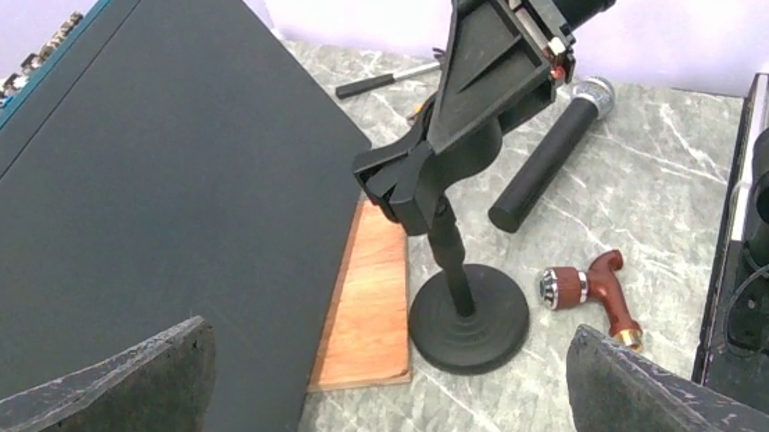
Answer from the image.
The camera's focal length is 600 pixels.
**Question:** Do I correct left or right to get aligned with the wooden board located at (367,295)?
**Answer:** Left.

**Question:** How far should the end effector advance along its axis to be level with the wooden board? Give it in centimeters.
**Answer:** 26.4 cm.

